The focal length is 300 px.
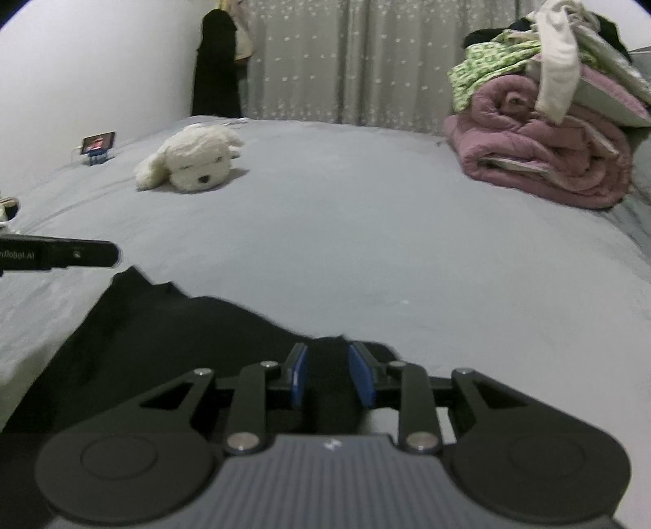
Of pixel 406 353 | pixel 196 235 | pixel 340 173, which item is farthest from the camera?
pixel 340 173

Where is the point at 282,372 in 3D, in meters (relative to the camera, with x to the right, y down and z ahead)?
(-0.017, 0.032, 0.100)

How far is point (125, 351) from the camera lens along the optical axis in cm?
18.7

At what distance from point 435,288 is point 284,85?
8.031 ft

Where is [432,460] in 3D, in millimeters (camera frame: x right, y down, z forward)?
(19, 34, 48)

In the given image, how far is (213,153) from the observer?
0.49m

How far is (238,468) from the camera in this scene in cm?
4.6

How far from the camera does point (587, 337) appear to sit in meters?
0.23

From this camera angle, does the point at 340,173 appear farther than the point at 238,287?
Yes

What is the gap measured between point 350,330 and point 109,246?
0.20 m

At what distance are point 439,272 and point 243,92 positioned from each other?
2681mm

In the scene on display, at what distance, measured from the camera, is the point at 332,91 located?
202.6 centimetres

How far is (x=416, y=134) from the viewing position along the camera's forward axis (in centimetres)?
118.2

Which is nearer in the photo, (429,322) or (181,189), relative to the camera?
(429,322)

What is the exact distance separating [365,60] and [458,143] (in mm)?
1645

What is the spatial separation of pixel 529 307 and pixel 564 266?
0.480 feet

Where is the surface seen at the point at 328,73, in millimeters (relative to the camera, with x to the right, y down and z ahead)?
(-25, -1601, 1949)

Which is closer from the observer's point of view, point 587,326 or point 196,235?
point 587,326

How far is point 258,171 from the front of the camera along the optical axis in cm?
60.4

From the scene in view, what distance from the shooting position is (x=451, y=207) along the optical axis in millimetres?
484

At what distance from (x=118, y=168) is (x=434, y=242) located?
0.89m

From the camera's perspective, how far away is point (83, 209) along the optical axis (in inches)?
17.70

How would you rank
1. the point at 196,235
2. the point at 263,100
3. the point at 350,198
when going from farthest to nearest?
the point at 263,100 > the point at 350,198 > the point at 196,235
